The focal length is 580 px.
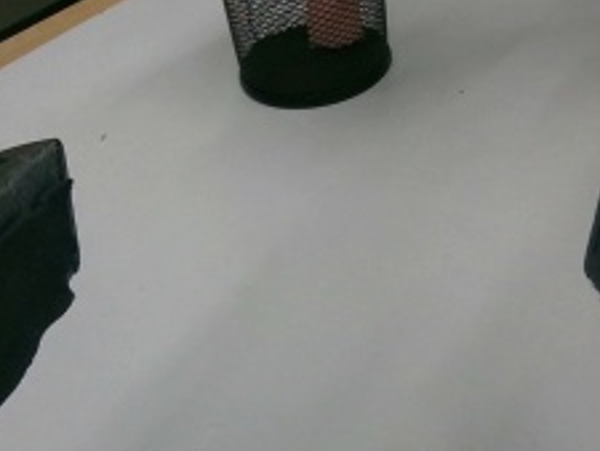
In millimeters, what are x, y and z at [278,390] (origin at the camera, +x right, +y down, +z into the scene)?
(-7, 50, 180)

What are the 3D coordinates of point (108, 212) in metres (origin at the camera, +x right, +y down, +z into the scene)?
(-0.086, -0.006, 0.257)

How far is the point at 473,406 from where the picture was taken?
0.166m

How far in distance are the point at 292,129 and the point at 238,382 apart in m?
0.137

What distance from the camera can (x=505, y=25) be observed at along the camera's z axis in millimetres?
319

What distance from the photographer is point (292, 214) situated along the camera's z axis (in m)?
0.237

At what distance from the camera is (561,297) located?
0.188 meters

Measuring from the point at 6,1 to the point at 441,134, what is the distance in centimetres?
170.1

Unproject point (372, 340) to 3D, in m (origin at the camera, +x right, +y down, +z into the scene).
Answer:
(0.023, 0.036, 0.188)

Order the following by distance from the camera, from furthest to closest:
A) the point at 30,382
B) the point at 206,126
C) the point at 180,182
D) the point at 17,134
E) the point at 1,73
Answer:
the point at 1,73 → the point at 17,134 → the point at 206,126 → the point at 180,182 → the point at 30,382

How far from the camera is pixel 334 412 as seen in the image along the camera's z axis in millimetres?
172

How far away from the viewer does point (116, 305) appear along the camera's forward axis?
0.709ft

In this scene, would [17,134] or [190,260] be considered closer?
[190,260]

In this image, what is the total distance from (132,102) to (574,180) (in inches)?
9.14

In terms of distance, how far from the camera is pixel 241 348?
0.194 m

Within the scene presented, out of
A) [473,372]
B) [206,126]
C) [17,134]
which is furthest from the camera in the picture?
[17,134]

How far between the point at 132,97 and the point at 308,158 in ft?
0.424

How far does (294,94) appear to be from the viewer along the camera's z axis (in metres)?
0.288

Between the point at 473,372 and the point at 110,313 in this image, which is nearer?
the point at 473,372

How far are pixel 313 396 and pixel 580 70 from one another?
0.681ft

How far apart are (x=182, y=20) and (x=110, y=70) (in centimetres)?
7.1

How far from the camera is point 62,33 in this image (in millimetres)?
447

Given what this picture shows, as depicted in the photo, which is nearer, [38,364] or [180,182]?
[38,364]
